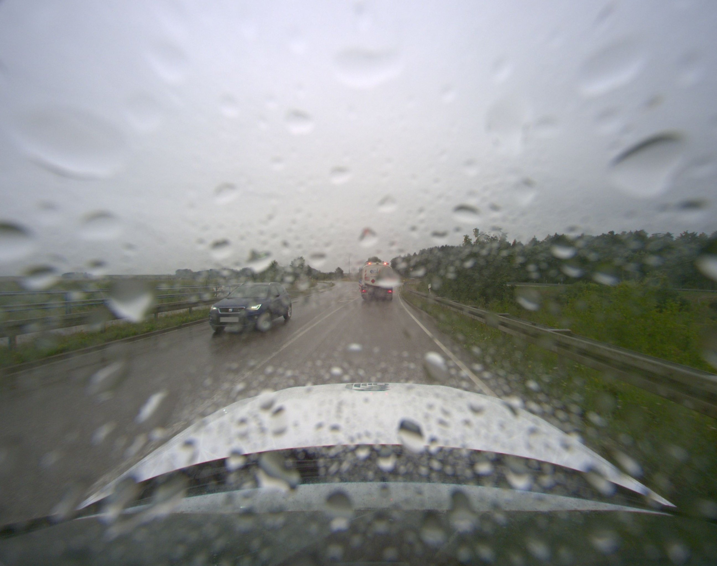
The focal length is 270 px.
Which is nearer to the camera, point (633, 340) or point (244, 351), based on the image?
point (633, 340)

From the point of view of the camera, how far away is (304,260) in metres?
60.4

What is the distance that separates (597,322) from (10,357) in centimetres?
1237

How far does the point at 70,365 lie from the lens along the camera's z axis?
6.11m

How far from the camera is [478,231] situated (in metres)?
17.9

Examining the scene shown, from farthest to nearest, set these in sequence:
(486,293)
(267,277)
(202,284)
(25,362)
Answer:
(267,277) > (202,284) > (486,293) > (25,362)

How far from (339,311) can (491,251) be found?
35.8 feet

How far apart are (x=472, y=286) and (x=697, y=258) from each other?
9702cm

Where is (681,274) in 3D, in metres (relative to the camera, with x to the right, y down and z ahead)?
(86.85, -1.84, 73.30)

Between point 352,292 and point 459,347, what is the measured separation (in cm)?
1472

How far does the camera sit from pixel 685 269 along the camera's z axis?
72.3m

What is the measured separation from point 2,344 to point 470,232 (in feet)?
61.0

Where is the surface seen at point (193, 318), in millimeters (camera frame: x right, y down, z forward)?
(-6821, 1472, 10747)

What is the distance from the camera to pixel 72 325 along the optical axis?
6.57 meters

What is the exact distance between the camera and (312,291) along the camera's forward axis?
34.7 m

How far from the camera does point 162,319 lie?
990 centimetres

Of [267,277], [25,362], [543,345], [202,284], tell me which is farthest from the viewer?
[267,277]

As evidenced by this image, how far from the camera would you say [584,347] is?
6.51 metres

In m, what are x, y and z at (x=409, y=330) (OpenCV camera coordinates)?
(1.46, 1.55, 8.51)

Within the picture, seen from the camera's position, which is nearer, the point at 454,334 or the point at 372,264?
the point at 454,334

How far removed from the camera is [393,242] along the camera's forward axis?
67.2ft

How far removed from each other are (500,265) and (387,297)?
7975 mm

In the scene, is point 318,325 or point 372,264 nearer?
point 318,325
